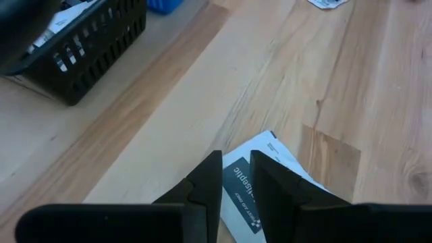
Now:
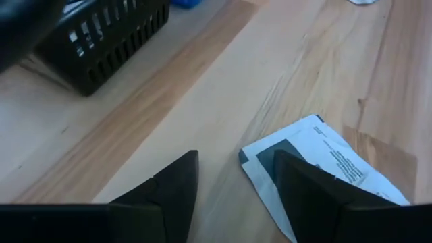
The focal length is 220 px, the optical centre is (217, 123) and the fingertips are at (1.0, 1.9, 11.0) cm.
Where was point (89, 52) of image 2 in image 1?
[72, 68]
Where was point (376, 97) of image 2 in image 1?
[333, 97]
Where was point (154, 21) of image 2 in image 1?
[132, 31]
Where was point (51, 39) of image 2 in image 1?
[38, 61]
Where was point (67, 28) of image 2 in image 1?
[53, 52]
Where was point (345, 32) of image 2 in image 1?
[309, 36]
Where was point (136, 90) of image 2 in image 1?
[118, 97]
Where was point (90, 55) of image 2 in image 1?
[73, 70]
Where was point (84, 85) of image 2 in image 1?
[68, 97]
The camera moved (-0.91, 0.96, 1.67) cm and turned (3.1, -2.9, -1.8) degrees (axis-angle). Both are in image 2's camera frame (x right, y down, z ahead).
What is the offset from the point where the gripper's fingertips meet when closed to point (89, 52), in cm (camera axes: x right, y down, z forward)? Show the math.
In image 1: (72, 68)
Lens distortion: small
With the camera's turn undone = (72, 68) rotated by (-3.1, 2.9, 1.8) degrees = (91, 78)
Disparity in y = 78 - 52 = 26 px
Pixels from centre = 78 - 123 = -45 px
Depth = (focal length * move down - pixels from centre * move ahead) / disparity = (220 * 0.96 - (-45) * 1.67) / 26 = (211.2 - (-75.15)) / 26 = 286.35 / 26 = 11.0 cm
Right of the camera = (x - centre x) * depth / focal length = (89 - 217) * 11.0 / 220 = -6.4 cm
Down from the camera = (y - centre y) * depth / focal length = (52 - 123) * 11.0 / 220 = -3.5 cm
From the fingertips = (right, down, depth) - fingertips = (-6.4, -3.5, 11.0) - (1.0, 1.9, 11.0) = (-7.4, -5.4, 0.0) cm
Is that point where the fingertips would close? no
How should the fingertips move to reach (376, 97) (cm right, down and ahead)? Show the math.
In image 1: (333, 97)
Lens distortion: small, but the point shifts too little to triangulate reliably
Estimated depth ≈ 13.8 cm
Right of the camera ≈ 10.2 cm
Down from the camera ≈ -1.6 cm
From the fingertips = (right, down, depth) - fingertips = (10.2, -1.6, 13.8) - (1.0, 1.9, 11.0) = (9.2, -3.5, 2.8) cm
Is that point where the fingertips would close? no
